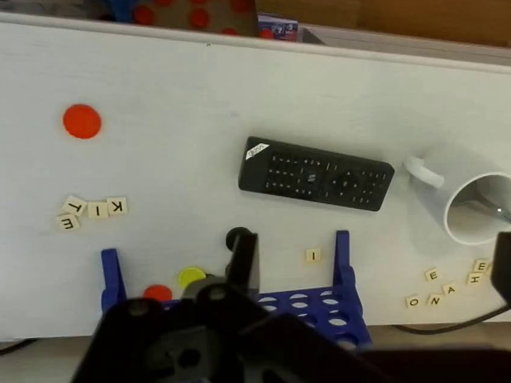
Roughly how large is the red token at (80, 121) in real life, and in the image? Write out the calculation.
Actual span ≈ 3.4 cm
Edge pixels: (63, 121), (100, 121)
Span in pixels = 100 - 63 = 37 px
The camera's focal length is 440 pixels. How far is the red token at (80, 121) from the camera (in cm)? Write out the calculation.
Distance = focal length × actual span / span in pixels = 440 × 3.4 / 37 = 40.4 cm
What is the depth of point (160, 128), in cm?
43.0
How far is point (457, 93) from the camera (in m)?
0.466
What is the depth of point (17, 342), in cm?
54.0
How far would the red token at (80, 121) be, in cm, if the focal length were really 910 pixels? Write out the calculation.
Distance = focal length × actual span / span in pixels = 910 × 3.4 / 37 = 83.6 cm
